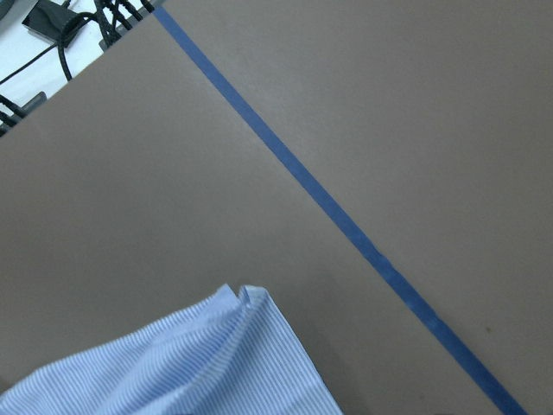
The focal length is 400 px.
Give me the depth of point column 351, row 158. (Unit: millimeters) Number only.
274

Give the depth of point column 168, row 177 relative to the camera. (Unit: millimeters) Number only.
296

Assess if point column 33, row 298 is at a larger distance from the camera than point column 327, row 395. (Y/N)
Y

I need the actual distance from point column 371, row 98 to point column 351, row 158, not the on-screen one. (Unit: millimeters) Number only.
47

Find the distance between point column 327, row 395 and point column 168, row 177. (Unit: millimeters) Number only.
183

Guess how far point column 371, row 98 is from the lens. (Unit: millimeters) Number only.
282

